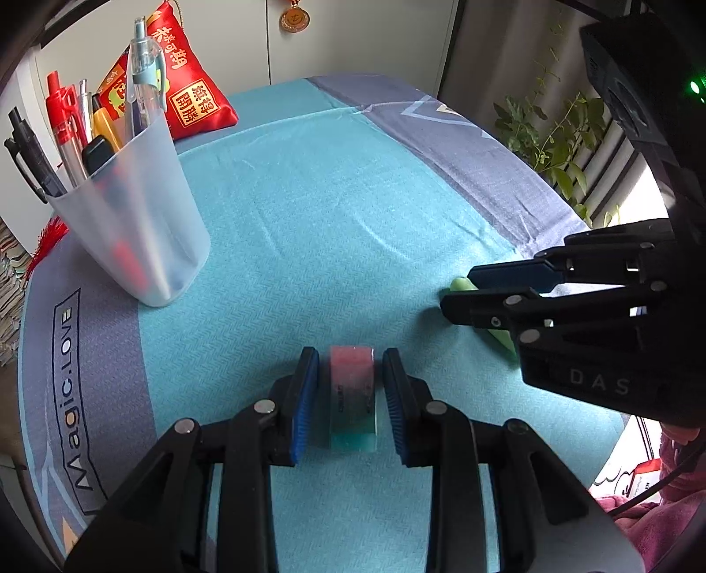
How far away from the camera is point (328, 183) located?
19.3 centimetres

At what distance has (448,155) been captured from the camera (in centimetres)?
23.3

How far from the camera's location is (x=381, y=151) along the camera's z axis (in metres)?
0.224

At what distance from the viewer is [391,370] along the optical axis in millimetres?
101

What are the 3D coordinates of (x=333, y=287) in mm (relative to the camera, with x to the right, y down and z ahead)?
(-11, 0, 147)

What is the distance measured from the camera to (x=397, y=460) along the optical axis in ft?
0.336

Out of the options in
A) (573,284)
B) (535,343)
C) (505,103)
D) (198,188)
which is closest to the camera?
(535,343)

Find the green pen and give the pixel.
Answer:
[460, 284]

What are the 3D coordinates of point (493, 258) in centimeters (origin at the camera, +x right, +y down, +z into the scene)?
(9.4, -1.9, 16.5)

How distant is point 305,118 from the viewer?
249mm

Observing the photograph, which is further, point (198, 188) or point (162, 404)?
point (198, 188)

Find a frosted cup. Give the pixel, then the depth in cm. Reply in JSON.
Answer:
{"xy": [132, 220], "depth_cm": 8.5}

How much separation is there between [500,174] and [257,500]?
0.298 metres

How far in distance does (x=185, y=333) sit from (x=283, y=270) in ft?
0.220

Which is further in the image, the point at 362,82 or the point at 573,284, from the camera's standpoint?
the point at 362,82

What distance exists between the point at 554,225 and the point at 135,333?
1.097ft

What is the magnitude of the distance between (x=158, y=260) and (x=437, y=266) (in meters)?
0.158

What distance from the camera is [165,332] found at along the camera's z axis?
124 mm

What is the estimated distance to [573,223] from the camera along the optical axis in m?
0.204
